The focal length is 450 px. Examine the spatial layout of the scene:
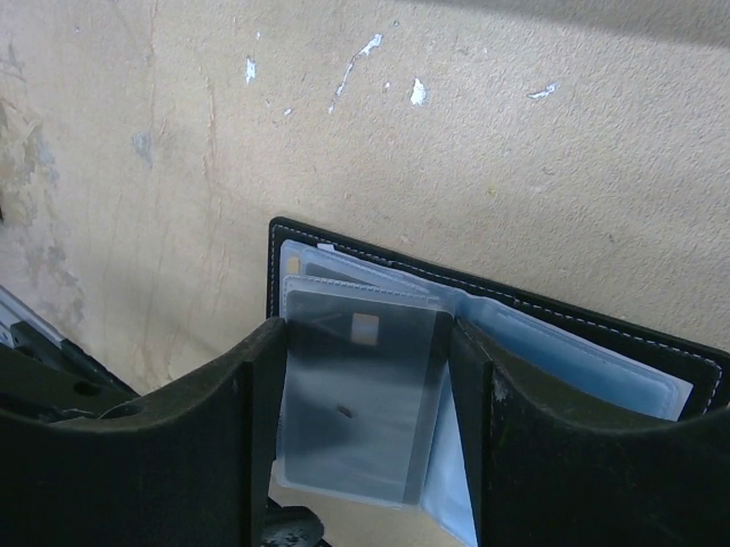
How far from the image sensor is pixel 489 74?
0.401 feet

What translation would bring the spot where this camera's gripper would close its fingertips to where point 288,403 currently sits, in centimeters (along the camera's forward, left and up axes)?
(1.2, 3.0, -2.9)

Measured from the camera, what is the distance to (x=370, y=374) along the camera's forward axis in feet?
0.502

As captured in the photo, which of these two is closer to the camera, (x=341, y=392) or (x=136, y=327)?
(x=341, y=392)

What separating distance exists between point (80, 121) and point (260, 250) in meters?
0.140

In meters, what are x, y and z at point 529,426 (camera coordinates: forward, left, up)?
(0.073, -0.026, -0.024)

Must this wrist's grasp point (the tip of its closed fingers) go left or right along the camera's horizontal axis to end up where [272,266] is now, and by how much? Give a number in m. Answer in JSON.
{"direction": "left", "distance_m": 0.041}

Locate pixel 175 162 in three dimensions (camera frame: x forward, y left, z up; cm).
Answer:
(20.8, 9.2, 5.5)

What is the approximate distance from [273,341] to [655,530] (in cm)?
9.4

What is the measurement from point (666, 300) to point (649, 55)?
0.060 m

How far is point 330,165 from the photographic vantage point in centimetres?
16.1

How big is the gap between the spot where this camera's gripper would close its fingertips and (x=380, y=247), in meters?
0.029

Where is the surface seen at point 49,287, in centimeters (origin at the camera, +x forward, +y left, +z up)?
(34.0, 24.8, -0.6)

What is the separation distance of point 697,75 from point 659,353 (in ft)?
0.225

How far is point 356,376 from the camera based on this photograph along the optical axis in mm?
154

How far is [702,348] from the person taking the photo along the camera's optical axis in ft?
0.373

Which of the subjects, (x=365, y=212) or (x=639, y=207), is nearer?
(x=639, y=207)

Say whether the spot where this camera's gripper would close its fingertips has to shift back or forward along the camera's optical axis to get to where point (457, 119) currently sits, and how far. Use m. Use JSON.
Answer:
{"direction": "back", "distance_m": 0.019}

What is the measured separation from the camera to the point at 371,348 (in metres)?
0.150

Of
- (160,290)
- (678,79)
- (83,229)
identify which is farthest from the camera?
(83,229)

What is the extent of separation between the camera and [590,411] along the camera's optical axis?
2.86 inches

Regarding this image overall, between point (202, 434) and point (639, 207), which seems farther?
point (639, 207)

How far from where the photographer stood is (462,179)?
136 mm

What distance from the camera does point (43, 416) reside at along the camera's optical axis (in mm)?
146

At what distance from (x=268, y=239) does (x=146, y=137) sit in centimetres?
8.6

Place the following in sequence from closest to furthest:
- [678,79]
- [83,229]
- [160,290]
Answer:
1. [678,79]
2. [160,290]
3. [83,229]

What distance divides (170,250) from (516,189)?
0.181 metres
